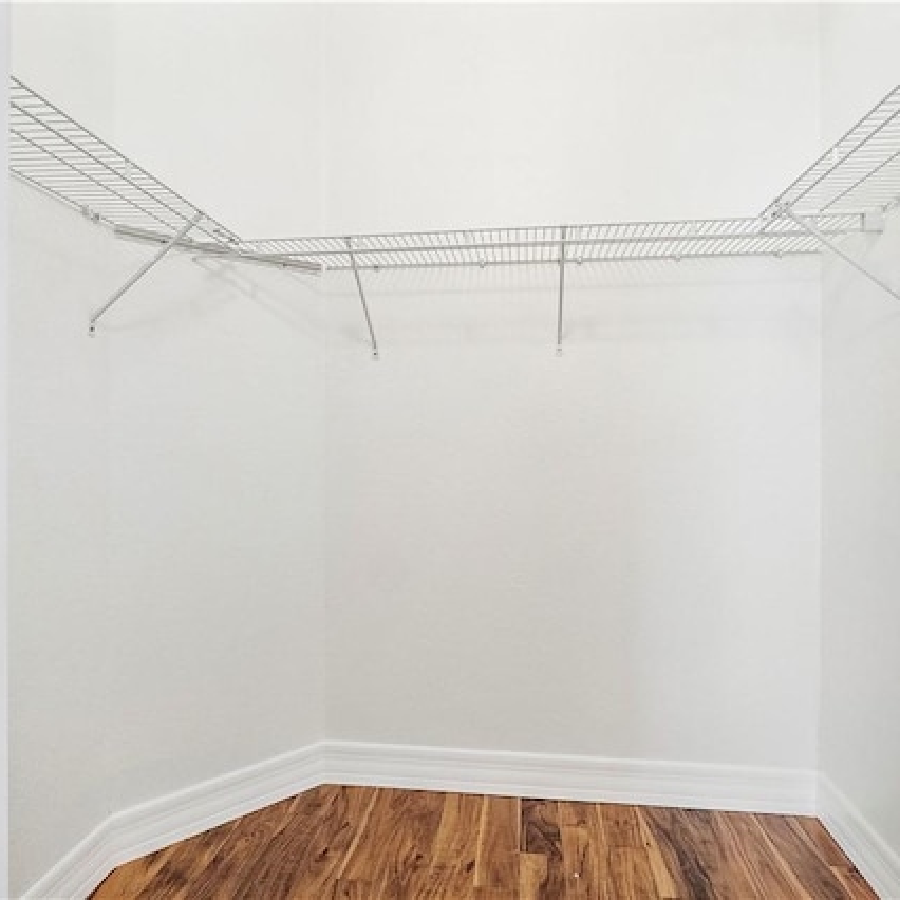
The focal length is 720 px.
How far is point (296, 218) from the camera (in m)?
1.932
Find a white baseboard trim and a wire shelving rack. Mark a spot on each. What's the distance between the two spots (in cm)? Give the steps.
White baseboard trim: pixel (573, 776), depth: about 186.2 cm
Wire shelving rack: pixel (772, 231), depth: about 174.1 cm
Gap in the image plane: about 145.6 cm
Depth gap = 186.2 - 174.1 = 12.1 cm
Total distance = sqrt(gap in the image plane^2 + depth gap^2) = sqrt(145.6^2 + 12.1^2) = 146.1 cm
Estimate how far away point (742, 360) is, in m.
1.830
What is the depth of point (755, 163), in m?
1.837
